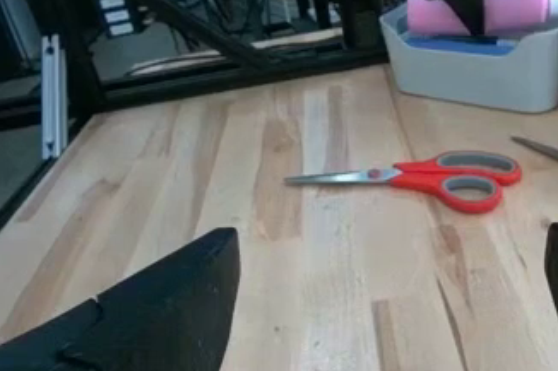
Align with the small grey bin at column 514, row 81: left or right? right
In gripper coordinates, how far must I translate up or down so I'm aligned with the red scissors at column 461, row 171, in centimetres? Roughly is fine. Move 10 cm down.
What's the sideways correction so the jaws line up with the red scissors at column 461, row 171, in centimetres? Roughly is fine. Should be 7 cm to the right.
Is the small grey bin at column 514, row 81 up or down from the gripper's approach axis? Shift down.
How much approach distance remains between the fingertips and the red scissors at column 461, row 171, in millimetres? It's 314 mm.
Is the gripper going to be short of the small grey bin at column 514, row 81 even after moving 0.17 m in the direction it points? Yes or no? Yes.
